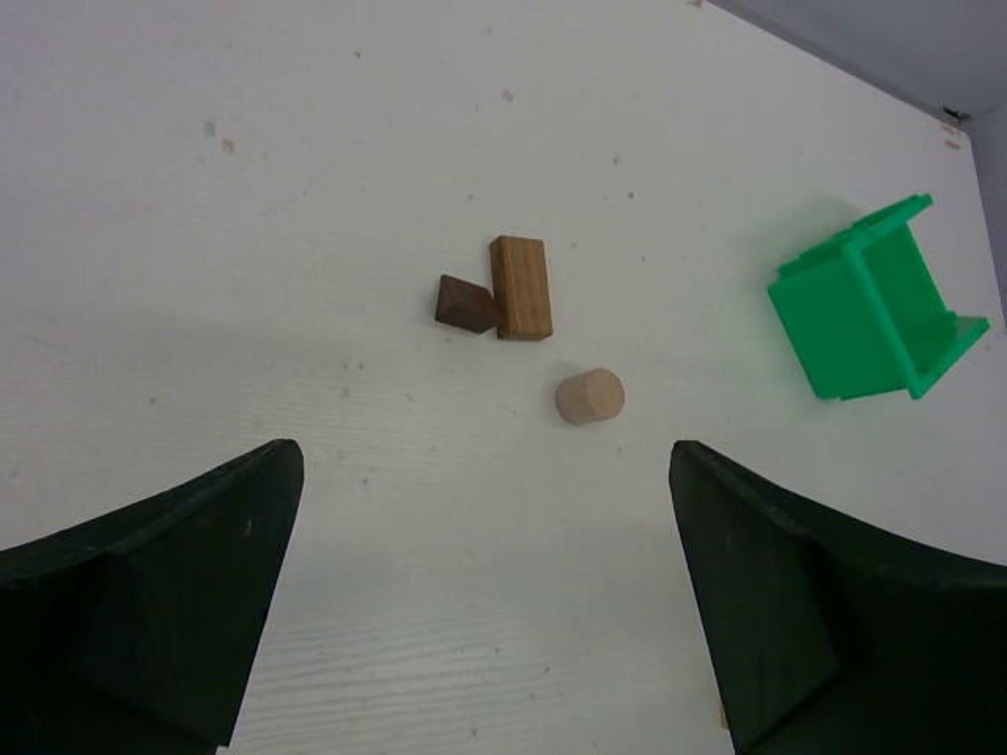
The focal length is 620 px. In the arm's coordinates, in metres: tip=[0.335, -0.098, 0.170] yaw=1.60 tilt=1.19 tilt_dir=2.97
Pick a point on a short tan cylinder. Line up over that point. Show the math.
Short tan cylinder: at (589, 397)
Where the gripper would land: (330, 525)
Gap right in the image ≈ 0.130 m
Gap up in the image ≈ 0.073 m
Image right, in the arm's axes = (cos(yaw), sin(yaw)) = (cos(1.60), sin(1.60)) = (-0.029, 1.000)
Image up, in the arm's axes = (-sin(yaw), cos(yaw)) = (-1.000, -0.029)
Move = gap right × image right + gap up × image up = 0.130 × (-0.029, 1.000) + 0.073 × (-1.000, -0.029) = (-0.077, 0.128) m
Goal = tip + move = (0.335, -0.098) + (-0.077, 0.128) = (0.258, 0.030) m
Length of the move = √((-0.077)² + 0.128²) = 0.149 m
Lined up to begin with (within 0.02 m)? 0.149 ≥ 0.02, so no
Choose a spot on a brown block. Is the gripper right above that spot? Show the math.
Brown block: at (520, 258)
Where the gripper would land: (330, 525)
Gap right in the image ≈ 0.091 m
Gap up in the image ≈ 0.153 m
Image right, in the arm's axes = (cos(yaw), sin(yaw)) = (cos(1.60), sin(1.60)) = (-0.029, 1.000)
Image up, in the arm's axes = (-sin(yaw), cos(yaw)) = (-1.000, -0.029)
Move = gap right × image right + gap up × image up = 0.091 × (-0.029, 1.000) + 0.153 × (-1.000, -0.029) = (-0.156, 0.087) m
Goal = tip + move = (0.335, -0.098) + (-0.156, 0.087) = (0.179, -0.011) m
Length of the move = √((-0.156)² + 0.087²) = 0.179 m
Lined up (within 0.02 m)? 0.179 ≥ 0.02, so no
